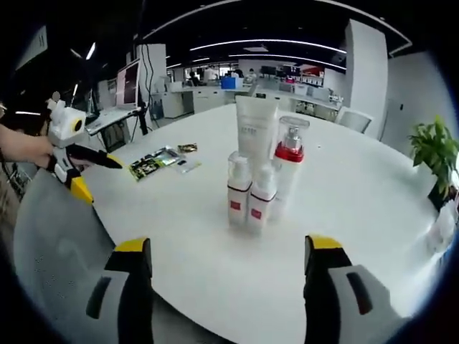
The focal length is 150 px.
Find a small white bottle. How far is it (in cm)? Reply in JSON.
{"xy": [263, 189], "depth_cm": 17.4}
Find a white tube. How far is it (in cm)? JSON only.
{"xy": [257, 114], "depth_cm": 18.5}
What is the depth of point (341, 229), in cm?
20.9
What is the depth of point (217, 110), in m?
0.960
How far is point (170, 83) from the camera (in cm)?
311.9
